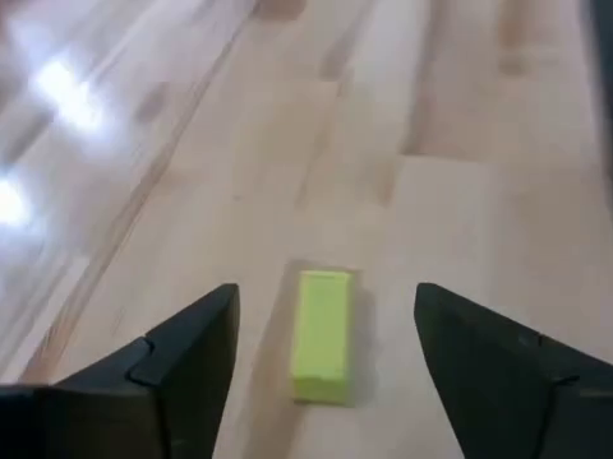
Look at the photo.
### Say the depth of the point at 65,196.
21.9 cm

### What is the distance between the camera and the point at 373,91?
24.1 cm

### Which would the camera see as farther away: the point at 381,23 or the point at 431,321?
the point at 381,23

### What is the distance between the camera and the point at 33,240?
20.3 cm

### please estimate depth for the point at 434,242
18.0 cm

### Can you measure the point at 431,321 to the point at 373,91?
17.5 cm

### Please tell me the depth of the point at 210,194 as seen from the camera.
20.8 cm

